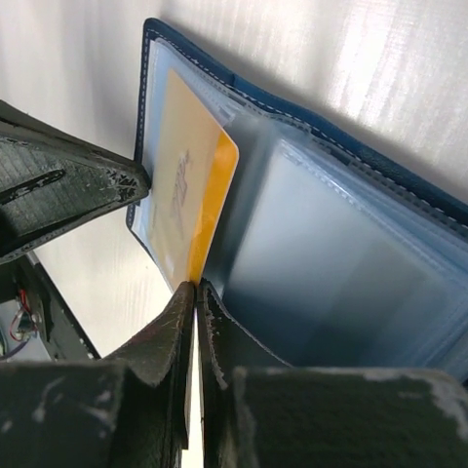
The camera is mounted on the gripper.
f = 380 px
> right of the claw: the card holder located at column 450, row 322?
Yes.
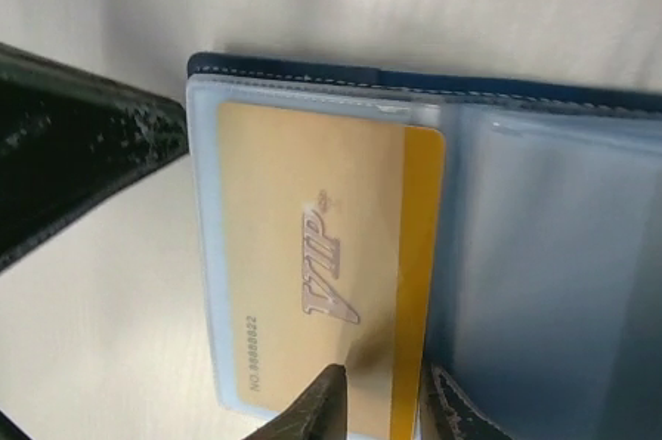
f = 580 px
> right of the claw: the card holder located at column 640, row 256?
Yes.
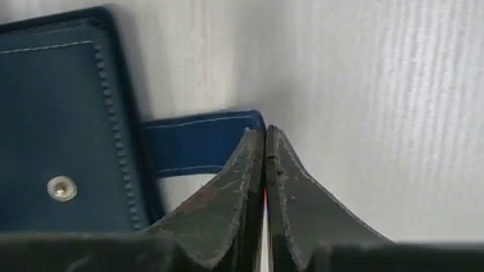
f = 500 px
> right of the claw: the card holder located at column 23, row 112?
No.
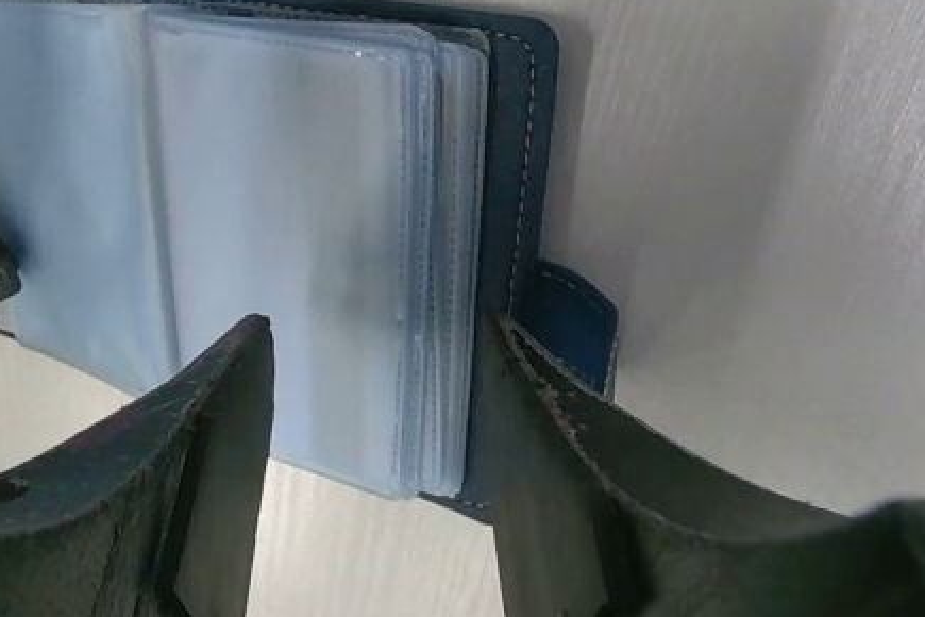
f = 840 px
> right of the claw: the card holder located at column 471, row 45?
Yes.
